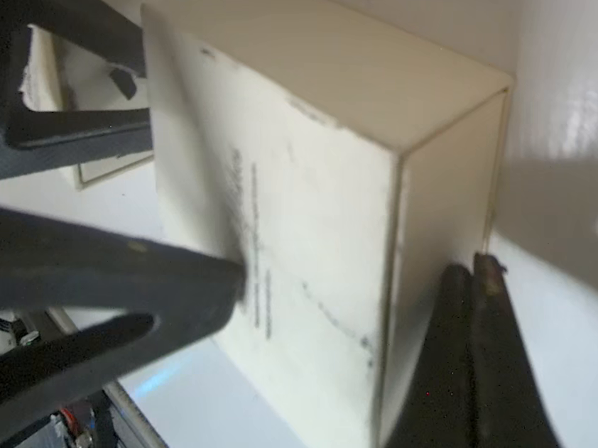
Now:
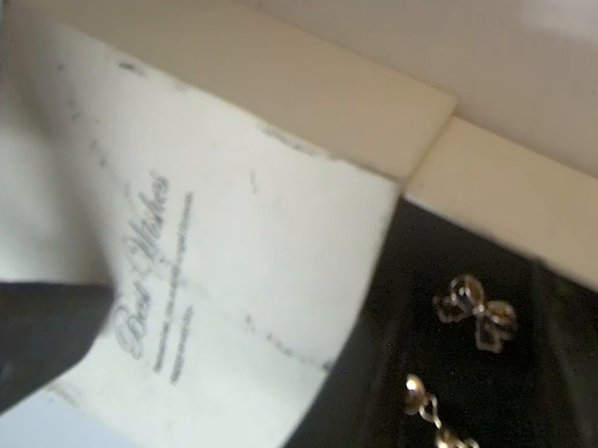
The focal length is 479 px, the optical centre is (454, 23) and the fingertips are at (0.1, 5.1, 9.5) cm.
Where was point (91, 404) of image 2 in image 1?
[226, 349]
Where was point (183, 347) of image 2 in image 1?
[269, 307]
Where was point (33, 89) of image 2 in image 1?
[181, 85]
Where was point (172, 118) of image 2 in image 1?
[234, 95]
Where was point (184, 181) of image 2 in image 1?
[249, 152]
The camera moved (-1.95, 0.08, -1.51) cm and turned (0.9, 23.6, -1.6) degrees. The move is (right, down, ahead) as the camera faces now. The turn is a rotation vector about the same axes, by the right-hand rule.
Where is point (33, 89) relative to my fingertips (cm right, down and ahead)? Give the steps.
Match in image 1: (181, 85)
Lens distortion: small
Without the rotation = (181, 85) rotated by (-0.9, -23.6, 1.6) degrees = (-193, 108)
Shift in x = -193 - 33 = -226 px
Pixels from centre = -193 - 454 = -647 px
Depth = (focal length * move right - pixels from centre * move ahead) / shift = (479 * (-1.95) - (-647) * (-1.51)) / (-226) = (-934.05 - 976.97) / (-226) = -1911.02 / (-226) = 8.5 cm
Right of the camera = (x - centre x) * depth / focal length = (33 - 454) * 8.5 / 479 = -7.5 cm
Down from the camera = (y - centre y) * depth / focal length = (89 - 23) * 8.5 / 479 = 1.2 cm
Offset = (right, down, depth) - fingertips = (-7.5, 1.2, 8.5) - (0.1, 5.1, 9.5) = (-7.6, -3.9, -1.0) cm
Between the fingers? no
